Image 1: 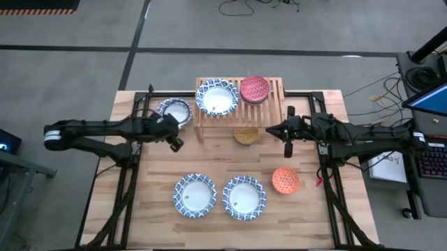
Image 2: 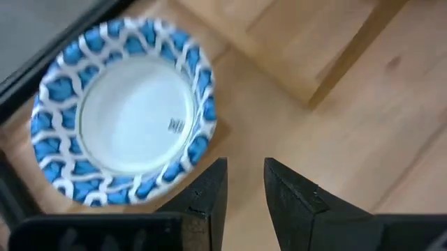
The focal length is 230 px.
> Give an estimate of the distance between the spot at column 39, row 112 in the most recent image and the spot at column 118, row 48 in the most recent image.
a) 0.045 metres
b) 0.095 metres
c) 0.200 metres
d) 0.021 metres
b
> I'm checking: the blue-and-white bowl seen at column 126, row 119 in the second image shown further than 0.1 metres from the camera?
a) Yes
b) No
a
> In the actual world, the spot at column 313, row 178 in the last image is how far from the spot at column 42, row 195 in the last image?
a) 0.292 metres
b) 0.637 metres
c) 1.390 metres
a
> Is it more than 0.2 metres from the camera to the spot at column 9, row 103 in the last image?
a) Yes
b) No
a
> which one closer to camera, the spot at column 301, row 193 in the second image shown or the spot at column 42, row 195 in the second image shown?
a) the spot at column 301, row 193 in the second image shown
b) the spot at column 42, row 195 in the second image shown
a
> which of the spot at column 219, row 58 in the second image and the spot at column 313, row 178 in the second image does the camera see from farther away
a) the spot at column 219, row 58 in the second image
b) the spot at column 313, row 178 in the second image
a
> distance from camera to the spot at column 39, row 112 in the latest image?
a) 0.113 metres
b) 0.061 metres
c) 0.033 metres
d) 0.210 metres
d
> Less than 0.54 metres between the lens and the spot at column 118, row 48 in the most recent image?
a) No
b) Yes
b
